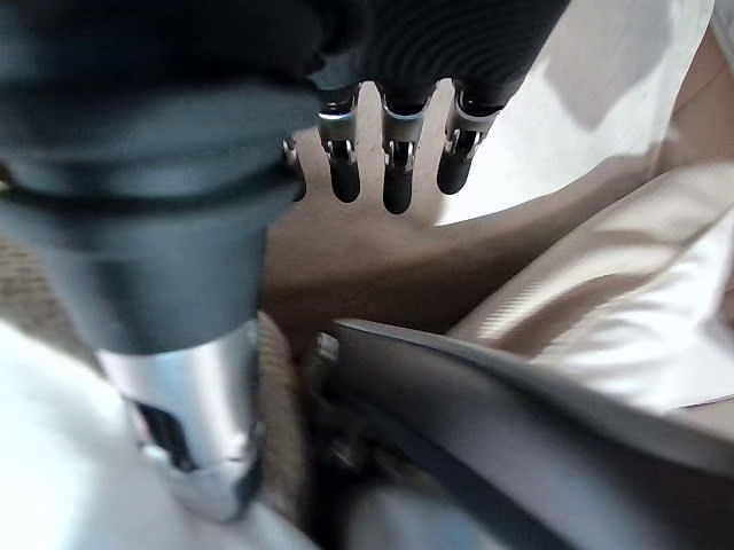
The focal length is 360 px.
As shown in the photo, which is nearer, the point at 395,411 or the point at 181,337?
the point at 181,337

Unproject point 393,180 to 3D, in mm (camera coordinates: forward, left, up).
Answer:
(195, -24, 61)

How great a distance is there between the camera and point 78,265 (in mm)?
66

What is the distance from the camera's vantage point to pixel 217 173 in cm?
6.5

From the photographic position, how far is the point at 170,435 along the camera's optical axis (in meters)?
0.096

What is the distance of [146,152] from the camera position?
0.059 m

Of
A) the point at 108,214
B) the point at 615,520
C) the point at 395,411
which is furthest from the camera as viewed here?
the point at 395,411

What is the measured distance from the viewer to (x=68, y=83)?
53 millimetres

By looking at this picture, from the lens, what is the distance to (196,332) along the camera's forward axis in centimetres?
8.0

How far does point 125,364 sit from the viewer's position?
83 mm

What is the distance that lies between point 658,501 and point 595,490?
0.015 meters

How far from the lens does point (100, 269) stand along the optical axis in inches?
2.64

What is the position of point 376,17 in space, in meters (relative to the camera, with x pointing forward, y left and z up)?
(0.078, -0.006, 0.059)

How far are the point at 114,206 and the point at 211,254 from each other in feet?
0.058

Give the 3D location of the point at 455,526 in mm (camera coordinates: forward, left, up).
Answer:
(158, -47, -102)

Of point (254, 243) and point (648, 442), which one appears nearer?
point (254, 243)

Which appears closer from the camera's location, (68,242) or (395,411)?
(68,242)

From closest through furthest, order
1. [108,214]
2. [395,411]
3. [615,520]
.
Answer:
[108,214]
[615,520]
[395,411]

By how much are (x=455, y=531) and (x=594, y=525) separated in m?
0.068

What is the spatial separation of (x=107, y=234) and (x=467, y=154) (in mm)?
150

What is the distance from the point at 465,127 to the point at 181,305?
0.129 metres

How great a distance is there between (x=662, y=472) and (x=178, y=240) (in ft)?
0.450

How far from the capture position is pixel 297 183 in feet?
0.258
